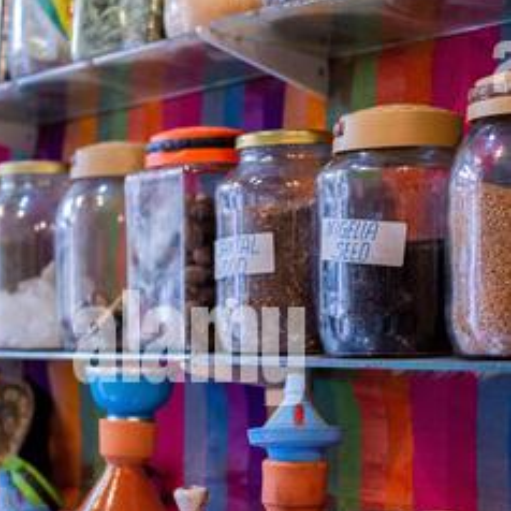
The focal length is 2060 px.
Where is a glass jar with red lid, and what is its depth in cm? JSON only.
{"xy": [174, 237], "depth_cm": 225.0}
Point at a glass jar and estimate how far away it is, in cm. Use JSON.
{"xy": [385, 232], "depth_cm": 199.8}
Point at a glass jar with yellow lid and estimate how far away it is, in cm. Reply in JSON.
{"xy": [269, 241], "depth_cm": 213.2}
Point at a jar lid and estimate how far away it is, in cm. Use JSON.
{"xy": [398, 127], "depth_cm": 201.4}
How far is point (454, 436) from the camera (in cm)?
225.6
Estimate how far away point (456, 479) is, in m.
2.25
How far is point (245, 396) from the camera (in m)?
2.52
